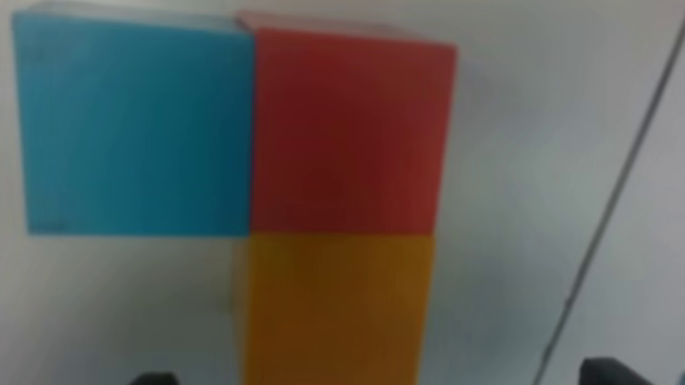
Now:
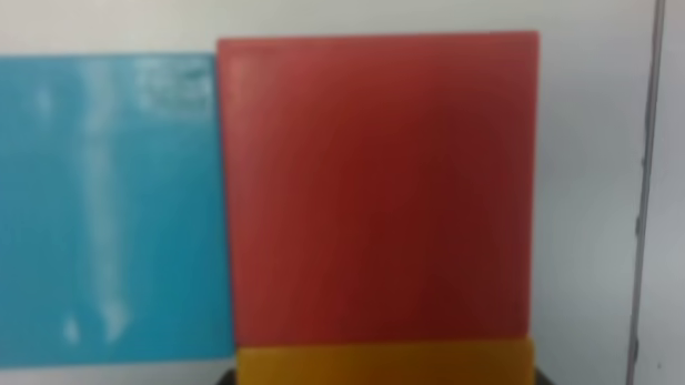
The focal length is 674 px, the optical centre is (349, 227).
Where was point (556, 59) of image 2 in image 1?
[507, 200]
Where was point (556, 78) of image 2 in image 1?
[502, 216]
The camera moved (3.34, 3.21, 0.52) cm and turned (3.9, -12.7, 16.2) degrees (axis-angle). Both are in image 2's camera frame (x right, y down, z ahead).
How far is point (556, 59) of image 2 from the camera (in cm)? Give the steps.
Same point in image 1: (507, 200)
Lens distortion: small
With the camera's turn undone = (507, 200) rotated by (-3.9, 12.7, -16.2) degrees = (665, 177)
Shift in y = 177 - 59 = 118 px
Pixels from centre = 177 - 227 = -50 px
Depth = (focal length * move down - pixels from centre * move ahead) / shift = (674 * 3.21 - (-50) * 0.52) / 118 = (2163.54 - (-26)) / 118 = 2189.54 / 118 = 18.6 cm
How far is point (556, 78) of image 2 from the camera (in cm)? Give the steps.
Same point in image 1: (502, 216)
Lens distortion: small
With the camera's turn undone = (502, 216) rotated by (-3.9, 12.7, -16.2) degrees = (665, 195)
Shift in y = 195 - 78 = 117 px
Pixels from centre = 195 - 227 = -32 px
Depth = (focal length * move down - pixels from centre * move ahead) / shift = (674 * 3.21 - (-32) * 0.52) / 117 = (2163.54 - (-16.64)) / 117 = 2180.18 / 117 = 18.6 cm
